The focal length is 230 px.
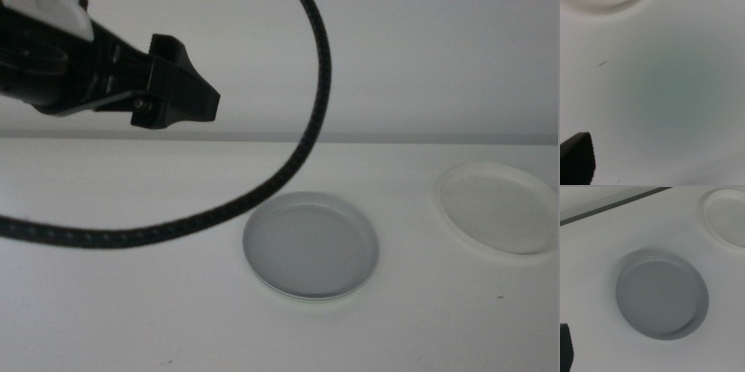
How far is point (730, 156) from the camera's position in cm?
30.7

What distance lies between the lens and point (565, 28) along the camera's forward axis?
34.4cm

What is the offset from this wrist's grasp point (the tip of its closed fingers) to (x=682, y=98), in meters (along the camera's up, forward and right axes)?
(0.024, 0.201, 0.024)

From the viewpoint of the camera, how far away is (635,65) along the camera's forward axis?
33.0 cm

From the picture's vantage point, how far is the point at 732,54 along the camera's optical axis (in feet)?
1.025

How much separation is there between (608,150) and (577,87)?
99mm

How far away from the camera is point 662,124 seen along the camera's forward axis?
1.050 ft

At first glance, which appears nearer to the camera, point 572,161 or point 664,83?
point 572,161

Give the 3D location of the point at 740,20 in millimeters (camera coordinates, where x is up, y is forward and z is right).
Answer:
(99, 313, 121)

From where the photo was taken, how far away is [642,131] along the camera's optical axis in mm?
323

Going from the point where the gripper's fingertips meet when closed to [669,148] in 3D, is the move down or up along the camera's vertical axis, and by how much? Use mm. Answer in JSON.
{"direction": "down", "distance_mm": 44}

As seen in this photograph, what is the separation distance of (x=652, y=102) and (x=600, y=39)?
0.116m

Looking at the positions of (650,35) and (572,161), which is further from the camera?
(650,35)

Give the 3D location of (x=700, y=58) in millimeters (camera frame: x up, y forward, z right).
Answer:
(47, 319, 67)

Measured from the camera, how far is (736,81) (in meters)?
0.310

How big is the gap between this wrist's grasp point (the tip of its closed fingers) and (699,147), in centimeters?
20.4

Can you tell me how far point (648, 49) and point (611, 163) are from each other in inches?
6.53

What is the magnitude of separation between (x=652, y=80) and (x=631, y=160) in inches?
4.48

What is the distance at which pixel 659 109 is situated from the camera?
1.058 feet

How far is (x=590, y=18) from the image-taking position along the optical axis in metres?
0.340

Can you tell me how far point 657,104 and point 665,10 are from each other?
0.439 ft

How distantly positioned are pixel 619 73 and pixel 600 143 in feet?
0.330

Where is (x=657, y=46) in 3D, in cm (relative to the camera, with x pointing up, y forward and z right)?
(6.6, 32.8, 0.8)

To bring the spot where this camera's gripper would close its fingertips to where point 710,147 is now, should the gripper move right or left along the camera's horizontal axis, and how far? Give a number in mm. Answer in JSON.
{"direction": "right", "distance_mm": 61}
